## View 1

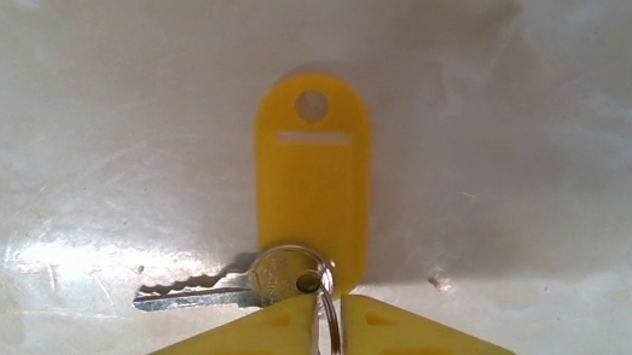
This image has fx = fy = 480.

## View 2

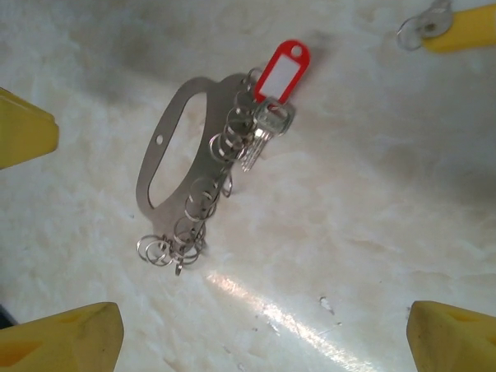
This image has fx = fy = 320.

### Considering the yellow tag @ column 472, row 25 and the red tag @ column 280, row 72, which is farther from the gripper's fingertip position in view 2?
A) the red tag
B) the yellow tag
B) the yellow tag

